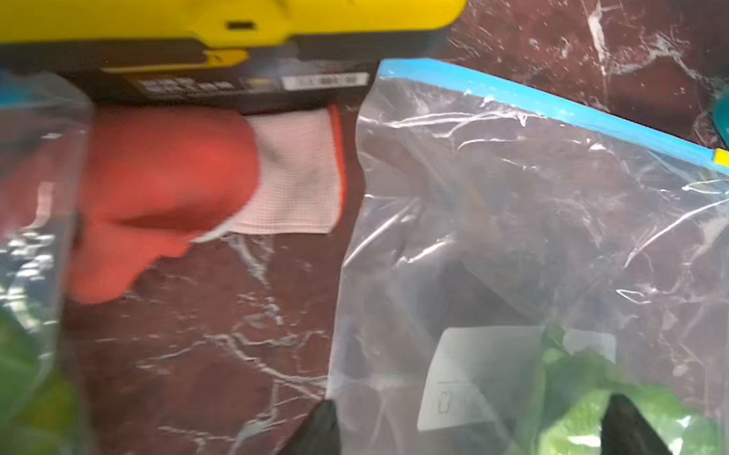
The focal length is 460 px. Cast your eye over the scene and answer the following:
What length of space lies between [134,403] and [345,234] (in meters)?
0.124

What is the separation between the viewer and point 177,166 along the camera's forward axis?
0.238 meters

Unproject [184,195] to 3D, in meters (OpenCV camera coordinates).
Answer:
(-0.080, -0.016, 0.237)

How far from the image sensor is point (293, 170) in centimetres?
26.9

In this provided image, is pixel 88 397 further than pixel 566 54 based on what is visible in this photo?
No

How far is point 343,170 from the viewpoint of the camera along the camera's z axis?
0.894 feet

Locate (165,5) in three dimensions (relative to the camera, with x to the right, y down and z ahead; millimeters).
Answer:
(-52, -57, 132)

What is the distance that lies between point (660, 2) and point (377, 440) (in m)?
0.358

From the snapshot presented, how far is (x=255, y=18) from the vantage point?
0.141m

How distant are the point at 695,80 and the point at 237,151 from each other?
0.337 m

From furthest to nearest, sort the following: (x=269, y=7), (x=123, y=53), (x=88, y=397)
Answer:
1. (x=88, y=397)
2. (x=123, y=53)
3. (x=269, y=7)

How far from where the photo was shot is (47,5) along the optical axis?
0.423 ft

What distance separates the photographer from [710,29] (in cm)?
31.4

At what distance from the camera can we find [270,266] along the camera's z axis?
278 mm

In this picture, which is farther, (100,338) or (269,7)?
(100,338)

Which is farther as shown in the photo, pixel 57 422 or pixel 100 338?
pixel 100 338

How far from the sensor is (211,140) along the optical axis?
24.7cm

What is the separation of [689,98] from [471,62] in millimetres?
184

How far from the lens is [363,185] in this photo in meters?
0.284

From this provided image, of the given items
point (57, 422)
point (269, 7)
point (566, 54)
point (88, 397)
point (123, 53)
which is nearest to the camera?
point (269, 7)

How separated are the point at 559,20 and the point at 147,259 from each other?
0.941ft

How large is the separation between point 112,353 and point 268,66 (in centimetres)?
15.5

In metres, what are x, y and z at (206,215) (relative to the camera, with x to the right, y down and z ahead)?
(-0.071, -0.007, 0.240)
